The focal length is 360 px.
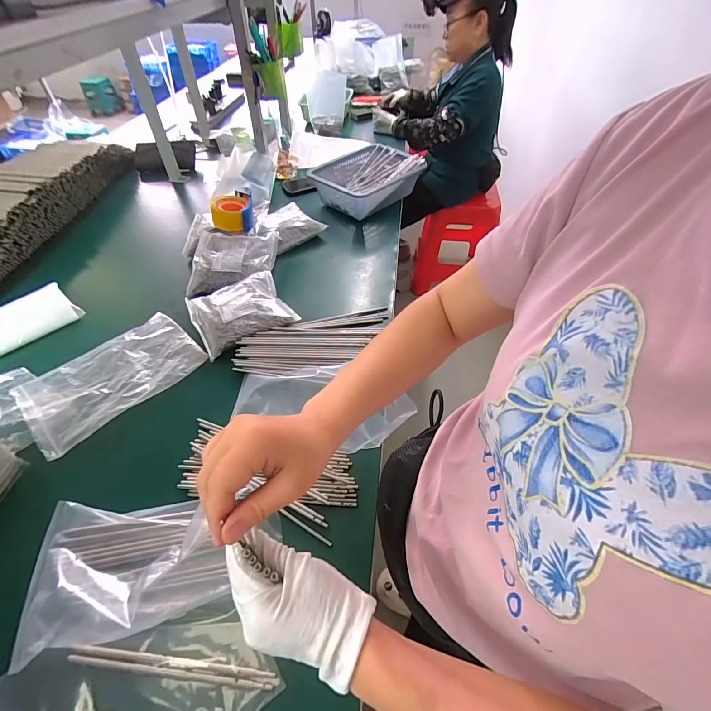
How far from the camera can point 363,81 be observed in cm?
165.8

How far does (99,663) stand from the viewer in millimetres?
414

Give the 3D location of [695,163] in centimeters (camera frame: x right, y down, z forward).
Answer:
(17.2, -9.7, 18.3)

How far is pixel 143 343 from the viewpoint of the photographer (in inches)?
28.12

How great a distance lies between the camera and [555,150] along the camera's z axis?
5.064 feet

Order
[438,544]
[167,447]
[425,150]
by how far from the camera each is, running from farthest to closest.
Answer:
[425,150] > [167,447] > [438,544]

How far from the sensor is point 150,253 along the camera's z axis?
0.935 metres

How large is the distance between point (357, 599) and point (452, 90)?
147.0cm

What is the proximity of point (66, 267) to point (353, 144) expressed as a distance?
103.1cm

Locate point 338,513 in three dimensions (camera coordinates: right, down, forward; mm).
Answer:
(-24, 225, 514)

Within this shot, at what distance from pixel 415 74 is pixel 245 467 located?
7.375 ft

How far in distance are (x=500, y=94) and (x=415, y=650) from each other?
1.590 meters

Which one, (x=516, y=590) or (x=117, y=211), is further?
(x=117, y=211)

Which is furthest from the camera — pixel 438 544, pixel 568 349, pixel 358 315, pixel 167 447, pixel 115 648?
pixel 358 315

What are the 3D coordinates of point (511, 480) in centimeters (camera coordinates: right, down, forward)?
(10.3, 8.2, 23.8)

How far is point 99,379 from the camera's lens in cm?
66.4

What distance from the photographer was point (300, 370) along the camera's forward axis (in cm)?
66.1

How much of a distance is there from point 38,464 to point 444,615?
2.112ft

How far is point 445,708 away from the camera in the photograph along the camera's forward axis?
0.224 m

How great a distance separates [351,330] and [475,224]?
47.27 inches

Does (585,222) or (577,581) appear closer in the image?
(577,581)

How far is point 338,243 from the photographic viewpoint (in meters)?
0.945

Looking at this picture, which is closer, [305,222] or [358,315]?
[358,315]
